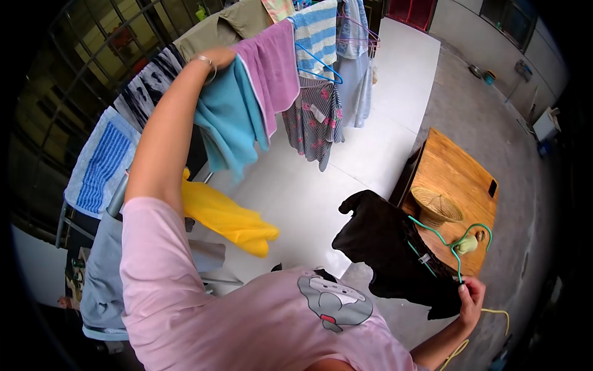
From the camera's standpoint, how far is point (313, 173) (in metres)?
1.622

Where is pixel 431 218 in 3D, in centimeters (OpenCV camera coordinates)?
(78.6, 25.3, 88.2)

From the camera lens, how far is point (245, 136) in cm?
51.7

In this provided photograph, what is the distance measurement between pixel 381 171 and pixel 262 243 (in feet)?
4.702

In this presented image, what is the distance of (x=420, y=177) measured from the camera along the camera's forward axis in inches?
43.86

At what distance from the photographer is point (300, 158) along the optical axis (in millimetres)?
1679

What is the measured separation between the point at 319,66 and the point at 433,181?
1.071 m

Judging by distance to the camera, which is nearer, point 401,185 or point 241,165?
point 241,165

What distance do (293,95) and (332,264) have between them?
56.95 inches

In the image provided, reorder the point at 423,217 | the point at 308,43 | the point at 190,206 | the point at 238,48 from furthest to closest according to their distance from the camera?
the point at 423,217 → the point at 308,43 → the point at 190,206 → the point at 238,48

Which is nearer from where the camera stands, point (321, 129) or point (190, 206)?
point (190, 206)

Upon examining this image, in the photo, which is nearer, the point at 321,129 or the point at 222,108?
the point at 222,108

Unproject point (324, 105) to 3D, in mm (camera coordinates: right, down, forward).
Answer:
(106, -267, 691)

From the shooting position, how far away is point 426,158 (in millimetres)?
1138

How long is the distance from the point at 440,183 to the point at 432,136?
0.370m

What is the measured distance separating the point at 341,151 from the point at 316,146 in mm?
769

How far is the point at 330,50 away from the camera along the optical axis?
2.288ft

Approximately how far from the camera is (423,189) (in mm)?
1050

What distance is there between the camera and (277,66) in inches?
19.70

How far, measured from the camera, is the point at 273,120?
61.0 centimetres

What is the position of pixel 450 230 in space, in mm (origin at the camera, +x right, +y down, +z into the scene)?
(1001, 361, 902)

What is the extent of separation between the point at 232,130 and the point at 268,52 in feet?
0.774

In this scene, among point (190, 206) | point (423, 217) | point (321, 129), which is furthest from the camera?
point (423, 217)
